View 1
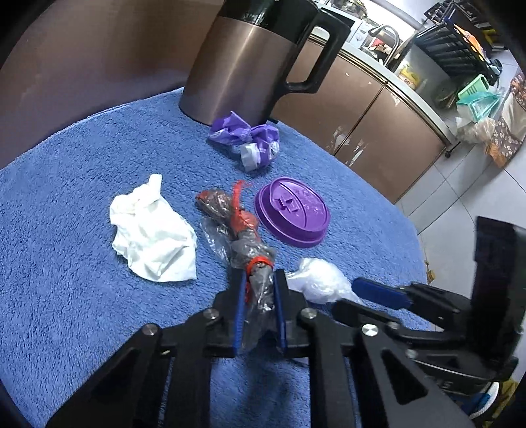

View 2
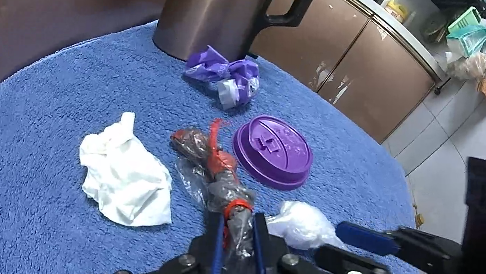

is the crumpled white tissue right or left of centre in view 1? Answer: left
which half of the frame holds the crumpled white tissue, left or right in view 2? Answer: left
